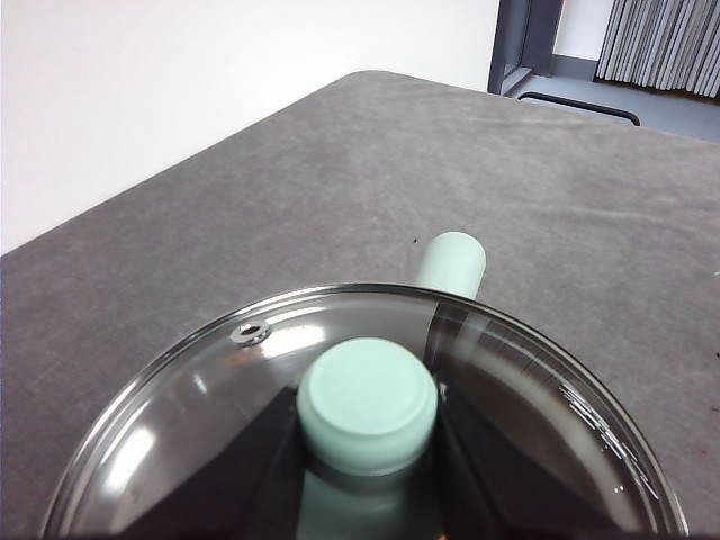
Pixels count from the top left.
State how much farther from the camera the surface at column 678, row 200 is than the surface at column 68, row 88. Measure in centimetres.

7.5

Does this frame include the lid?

yep

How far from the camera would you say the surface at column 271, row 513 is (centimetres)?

9.2

